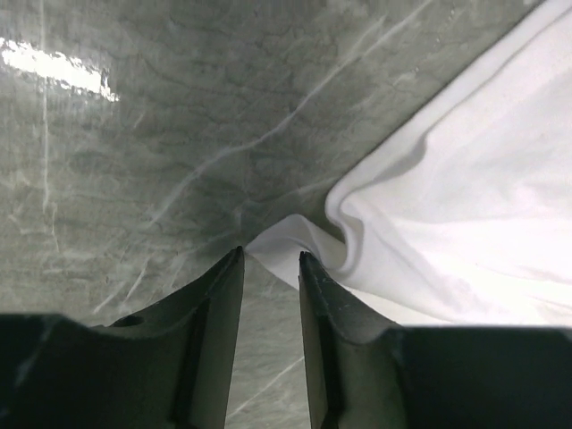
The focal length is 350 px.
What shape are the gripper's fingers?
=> They are long and taper to narrow tips.
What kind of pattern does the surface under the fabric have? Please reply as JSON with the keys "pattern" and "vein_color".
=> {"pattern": "marble-like veining", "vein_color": "pale grey"}
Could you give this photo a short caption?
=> Gripper reaching for white cloth
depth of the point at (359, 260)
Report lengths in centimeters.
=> 16.3
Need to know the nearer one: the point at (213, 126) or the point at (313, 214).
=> point at (213, 126)
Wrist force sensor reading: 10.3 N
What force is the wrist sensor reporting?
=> 10.3 N
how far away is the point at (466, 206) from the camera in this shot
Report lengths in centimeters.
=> 15.8
